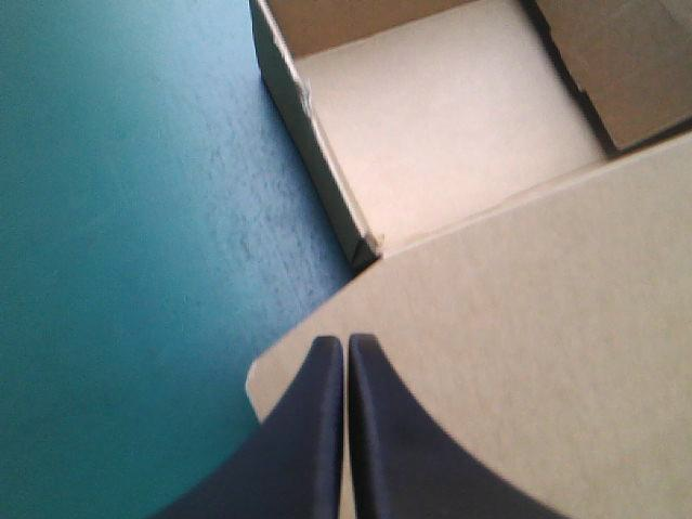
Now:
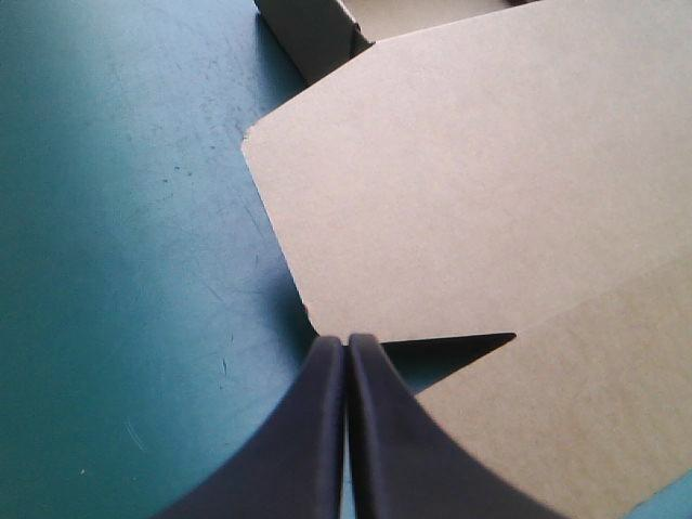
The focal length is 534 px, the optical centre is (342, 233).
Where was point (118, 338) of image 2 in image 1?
[139, 503]
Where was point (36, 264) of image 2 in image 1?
[60, 427]
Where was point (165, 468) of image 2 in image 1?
out of view
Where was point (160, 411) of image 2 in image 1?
out of view
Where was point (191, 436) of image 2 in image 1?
out of view
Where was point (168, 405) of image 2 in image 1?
out of view
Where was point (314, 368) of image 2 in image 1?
on the gripper
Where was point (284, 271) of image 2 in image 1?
hidden
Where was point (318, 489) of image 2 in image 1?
on the gripper
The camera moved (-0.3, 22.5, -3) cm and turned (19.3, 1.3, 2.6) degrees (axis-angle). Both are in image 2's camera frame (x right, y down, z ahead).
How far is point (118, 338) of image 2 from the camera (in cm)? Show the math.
Match in image 1: (139, 503)
Lens distortion: small
With the camera's turn undone = (139, 503) rotated by (-19.3, -1.3, -2.6) degrees = (84, 807)
Disparity in y = 807 − 338 = 469 px
Pixels from centre = 807 − 233 = 574 px
Depth = (focal length × move down − pixels from centre × move ahead) / disparity = (534 × 22.5 − 574 × (-3)) / 469 = (12015 − (-1722)) / 469 = 13737 / 469 = 29.3 cm
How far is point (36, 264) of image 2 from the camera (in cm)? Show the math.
Match in image 1: (60, 427)
Lens distortion: small
With the camera's turn undone = (60, 427) rotated by (-19.3, -1.3, -2.6) degrees = (-5, 692)
Disparity in y = 692 − 264 = 428 px
Pixels from centre = 692 − 233 = 459 px
Depth = (focal length × move down − pixels from centre × move ahead) / disparity = (534 × 22.5 − 459 × (-3)) / 428 = (12015 − (-1377)) / 428 = 13392 / 428 = 31.3 cm
